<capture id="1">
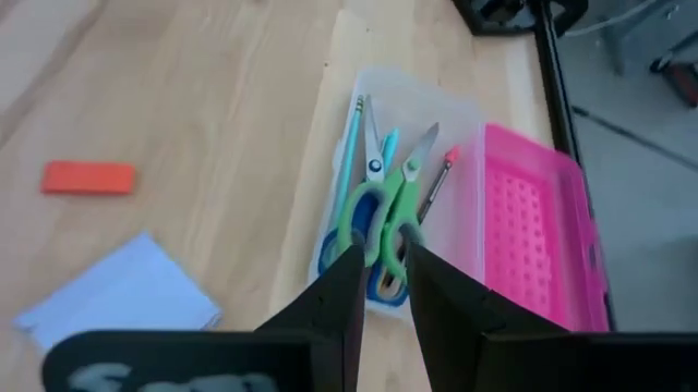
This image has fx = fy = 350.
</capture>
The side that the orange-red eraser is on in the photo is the left.
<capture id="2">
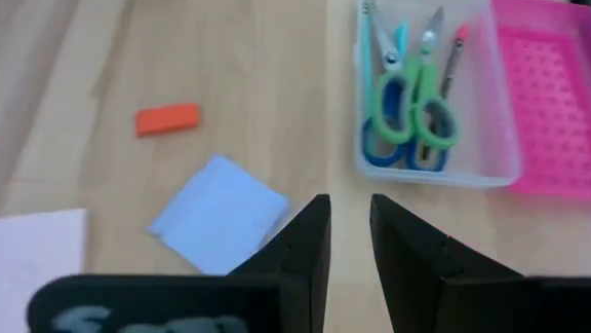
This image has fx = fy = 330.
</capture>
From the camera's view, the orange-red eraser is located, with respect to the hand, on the left.
